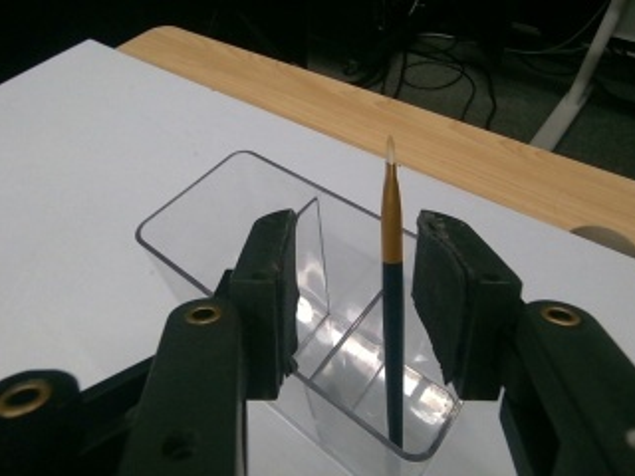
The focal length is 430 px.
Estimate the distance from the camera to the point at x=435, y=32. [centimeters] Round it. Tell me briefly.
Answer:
Maybe 188 cm.
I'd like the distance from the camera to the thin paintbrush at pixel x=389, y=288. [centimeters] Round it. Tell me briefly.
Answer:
Looks like 15 cm.
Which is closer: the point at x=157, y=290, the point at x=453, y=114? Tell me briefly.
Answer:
Should be the point at x=157, y=290.
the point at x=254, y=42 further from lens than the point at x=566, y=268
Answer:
yes
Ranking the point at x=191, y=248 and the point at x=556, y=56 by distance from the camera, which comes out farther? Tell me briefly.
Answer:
Probably the point at x=556, y=56.
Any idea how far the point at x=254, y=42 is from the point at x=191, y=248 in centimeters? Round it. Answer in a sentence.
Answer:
It's about 141 cm.
